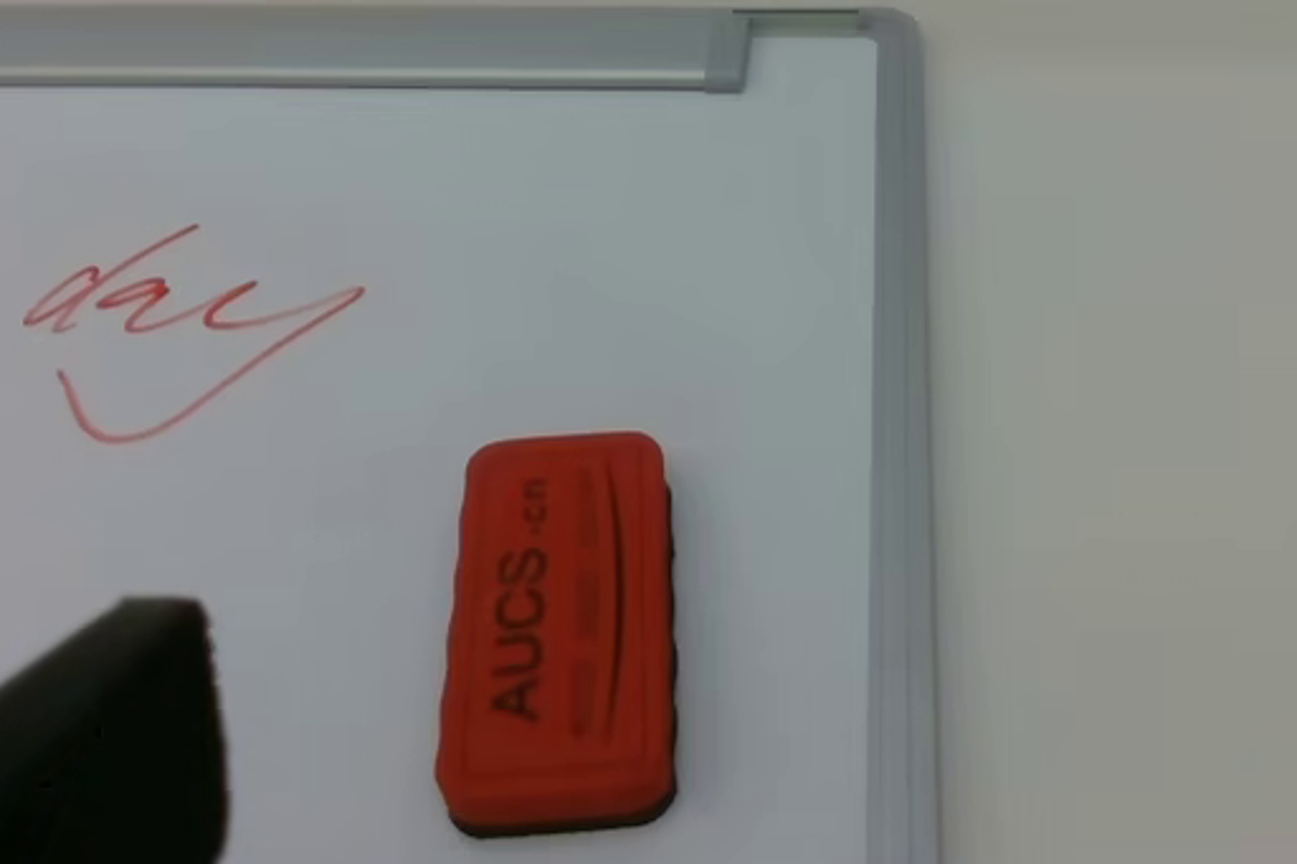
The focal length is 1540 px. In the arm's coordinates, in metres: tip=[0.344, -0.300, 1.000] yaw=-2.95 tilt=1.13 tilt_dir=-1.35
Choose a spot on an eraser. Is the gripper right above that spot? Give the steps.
Eraser: pixel (566, 632)
Spot straight below the gripper: below the picture
Error right in the picture ≈ -0.053 m
Error up in the picture ≈ 0.125 m
Picture right, in the arm's axes = (cos(yaw), sin(yaw)) = (cos(-2.95), sin(-2.95)) = (-0.982, -0.190)
Picture up, in the arm's axes = (-sin(yaw), cos(yaw)) = (0.190, -0.982)
Move = error right × picture right + error up × picture up = -0.053 × (-0.982, -0.190) + 0.125 × (0.190, -0.982) = (0.076, -0.113) m
Target = tip + move = (0.344, -0.300) + (0.076, -0.113) = (0.420, -0.413) m
Length of the move = √(0.076² + (-0.113)²) = 0.136 m
Lined up (within 0.02 m)? 0.136 ≥ 0.02, so no
